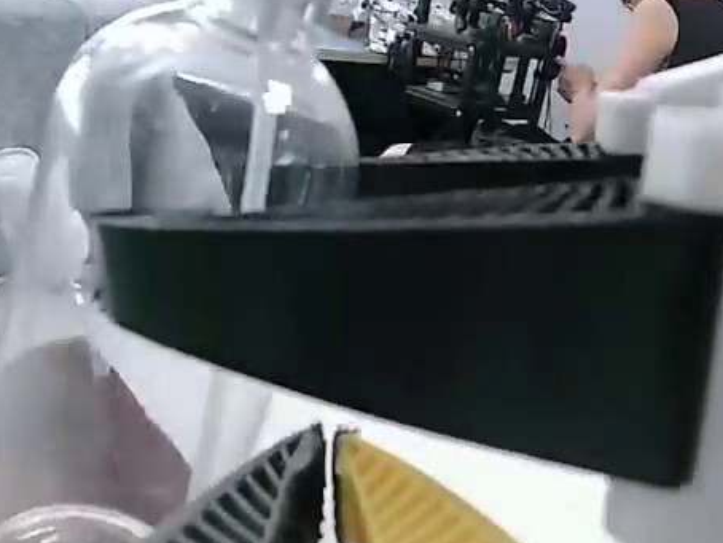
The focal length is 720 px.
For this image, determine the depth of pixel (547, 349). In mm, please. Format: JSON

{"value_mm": 63}

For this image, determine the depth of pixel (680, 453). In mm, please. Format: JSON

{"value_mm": 61}

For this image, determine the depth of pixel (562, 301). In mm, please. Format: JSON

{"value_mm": 61}

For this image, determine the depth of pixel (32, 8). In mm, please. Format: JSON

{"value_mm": 438}

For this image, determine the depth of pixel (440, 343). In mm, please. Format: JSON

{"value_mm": 68}

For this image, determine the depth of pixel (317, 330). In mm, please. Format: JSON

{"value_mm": 74}

